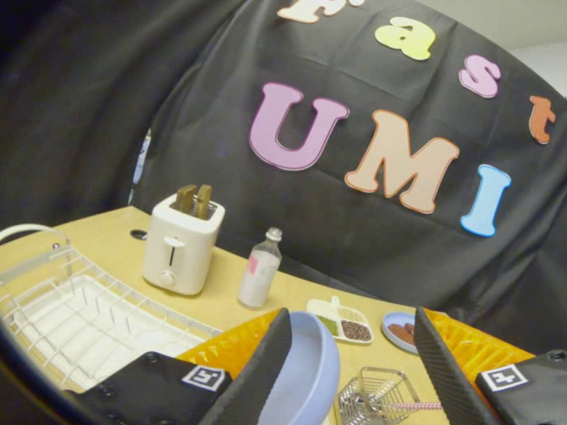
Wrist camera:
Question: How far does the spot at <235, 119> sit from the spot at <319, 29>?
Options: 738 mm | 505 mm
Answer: 505 mm

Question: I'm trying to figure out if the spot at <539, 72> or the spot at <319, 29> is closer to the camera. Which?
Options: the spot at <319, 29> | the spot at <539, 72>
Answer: the spot at <319, 29>

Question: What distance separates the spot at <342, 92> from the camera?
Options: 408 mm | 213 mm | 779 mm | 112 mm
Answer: 779 mm

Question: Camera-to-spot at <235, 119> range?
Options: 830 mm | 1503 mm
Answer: 830 mm

